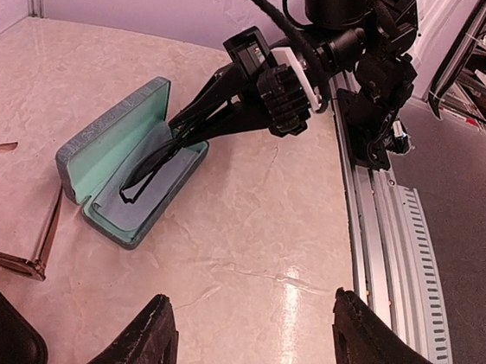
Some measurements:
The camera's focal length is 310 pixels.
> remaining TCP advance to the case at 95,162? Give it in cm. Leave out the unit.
17.5
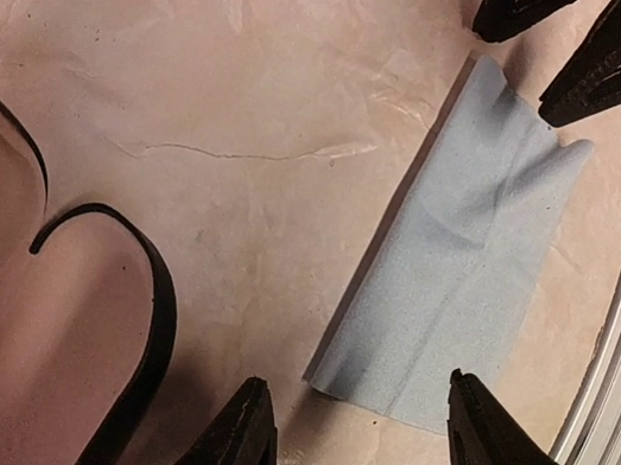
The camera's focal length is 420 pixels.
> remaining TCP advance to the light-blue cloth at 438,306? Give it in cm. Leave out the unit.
4.5
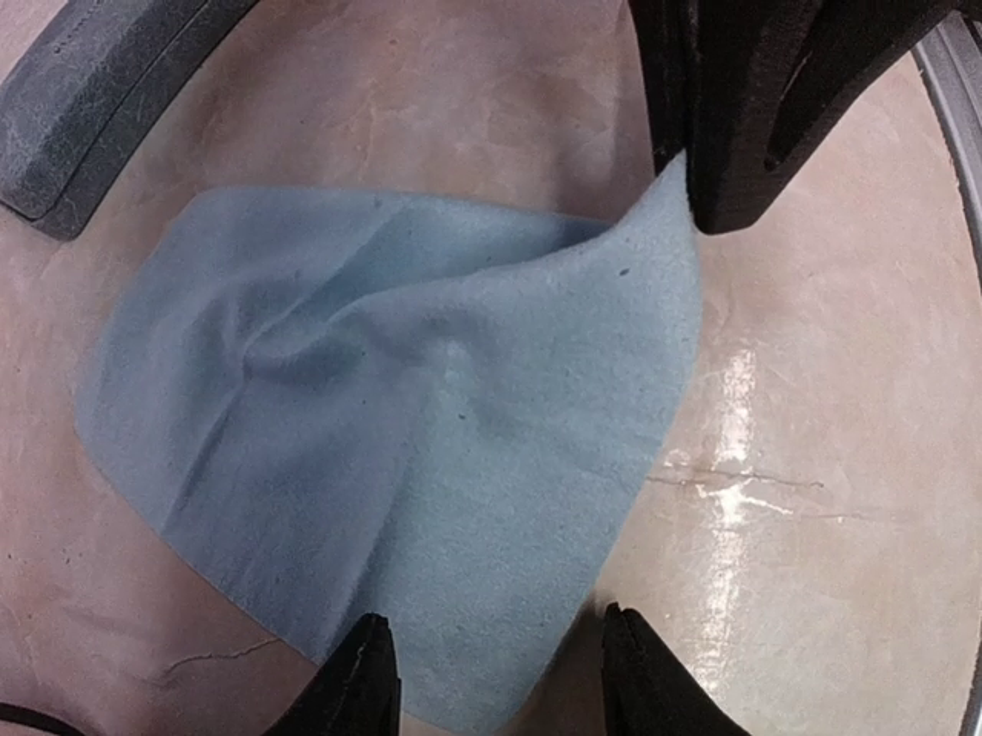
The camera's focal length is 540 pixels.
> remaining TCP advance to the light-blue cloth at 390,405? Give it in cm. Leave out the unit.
3.4
